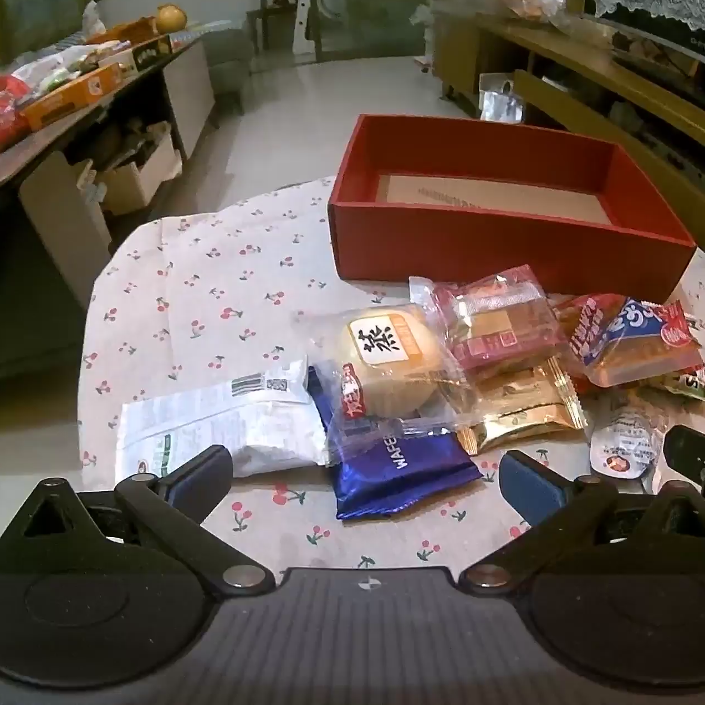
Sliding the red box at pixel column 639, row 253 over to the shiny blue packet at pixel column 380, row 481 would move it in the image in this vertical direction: down.
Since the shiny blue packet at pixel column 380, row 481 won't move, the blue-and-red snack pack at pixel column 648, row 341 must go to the left in the image to meet it.
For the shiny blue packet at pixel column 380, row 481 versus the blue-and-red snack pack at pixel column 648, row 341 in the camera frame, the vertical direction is down.
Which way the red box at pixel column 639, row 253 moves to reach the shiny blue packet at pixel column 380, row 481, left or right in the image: left.
